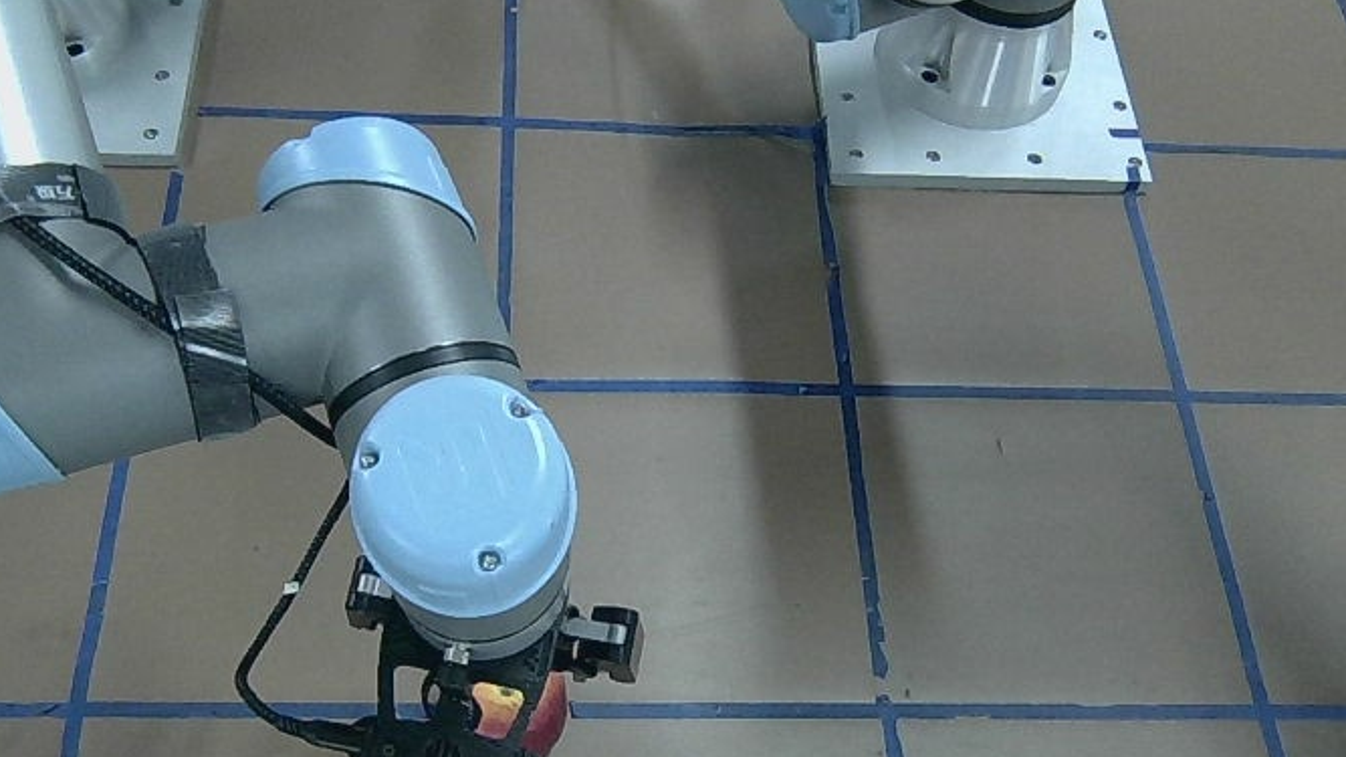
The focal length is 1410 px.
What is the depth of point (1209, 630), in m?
0.90
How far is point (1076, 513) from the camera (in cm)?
94.4
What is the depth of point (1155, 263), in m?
1.05
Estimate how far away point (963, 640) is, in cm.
89.4
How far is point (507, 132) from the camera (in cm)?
108.6
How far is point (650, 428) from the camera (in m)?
0.95
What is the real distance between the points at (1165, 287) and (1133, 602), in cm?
27.2
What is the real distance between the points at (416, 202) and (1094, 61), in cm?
80.3
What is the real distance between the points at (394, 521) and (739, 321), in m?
0.57
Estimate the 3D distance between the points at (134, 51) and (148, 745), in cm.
56.5
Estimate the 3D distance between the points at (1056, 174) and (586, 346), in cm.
39.7
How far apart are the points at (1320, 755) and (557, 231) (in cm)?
61.9
